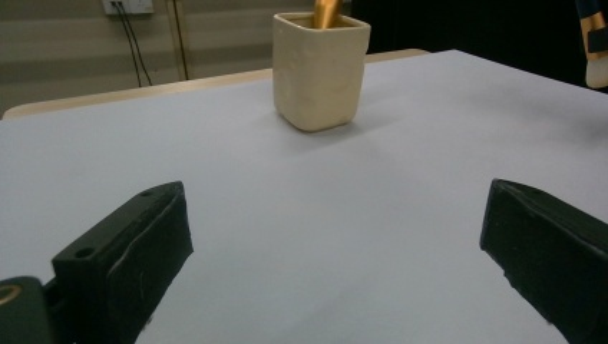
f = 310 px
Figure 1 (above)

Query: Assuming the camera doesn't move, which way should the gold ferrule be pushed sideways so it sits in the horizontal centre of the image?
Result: Left
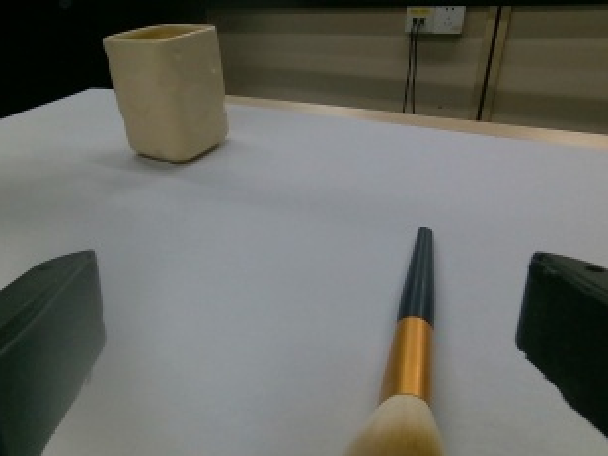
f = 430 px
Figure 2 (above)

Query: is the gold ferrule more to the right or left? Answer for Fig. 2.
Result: Right
